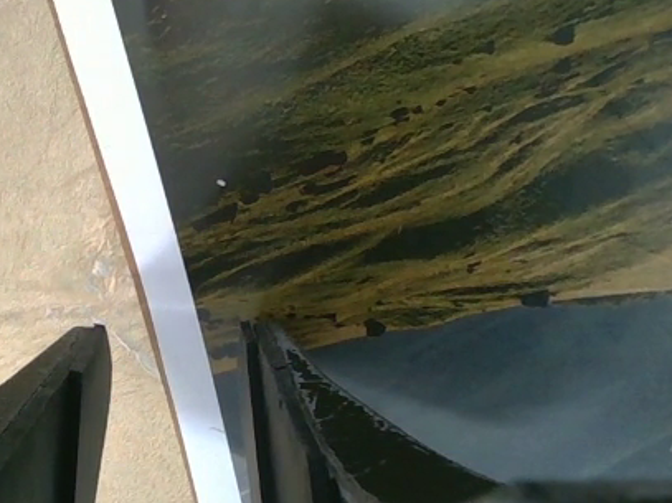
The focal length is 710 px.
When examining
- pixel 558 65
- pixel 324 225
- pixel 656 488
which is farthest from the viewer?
pixel 324 225

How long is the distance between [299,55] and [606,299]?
0.068 meters

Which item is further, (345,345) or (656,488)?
(345,345)

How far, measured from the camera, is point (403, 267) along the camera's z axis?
5.41 inches

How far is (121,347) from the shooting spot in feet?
0.550

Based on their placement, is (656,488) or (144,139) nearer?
(656,488)

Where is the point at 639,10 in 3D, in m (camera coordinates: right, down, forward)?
(0.044, -0.035, 0.110)

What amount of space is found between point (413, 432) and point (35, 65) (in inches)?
4.37

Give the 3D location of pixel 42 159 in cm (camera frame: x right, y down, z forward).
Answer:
(-6.6, -2.1, 15.0)

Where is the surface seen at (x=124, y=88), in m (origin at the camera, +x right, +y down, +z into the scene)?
(-0.042, -0.033, 0.136)

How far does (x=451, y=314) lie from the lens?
13.9 centimetres

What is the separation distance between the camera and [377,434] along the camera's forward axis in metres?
0.089

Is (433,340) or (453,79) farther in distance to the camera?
(433,340)

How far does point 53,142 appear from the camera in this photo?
0.484 feet

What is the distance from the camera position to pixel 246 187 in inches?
5.46

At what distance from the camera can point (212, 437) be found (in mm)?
172

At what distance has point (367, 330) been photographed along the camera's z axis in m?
0.146

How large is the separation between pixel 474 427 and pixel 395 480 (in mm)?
80

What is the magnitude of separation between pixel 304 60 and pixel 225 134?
0.022 meters

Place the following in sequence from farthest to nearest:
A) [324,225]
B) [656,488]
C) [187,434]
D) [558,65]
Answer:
1. [187,434]
2. [324,225]
3. [558,65]
4. [656,488]

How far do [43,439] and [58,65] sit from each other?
0.085m

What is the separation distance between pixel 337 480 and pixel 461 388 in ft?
0.259

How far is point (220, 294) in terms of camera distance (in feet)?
0.498
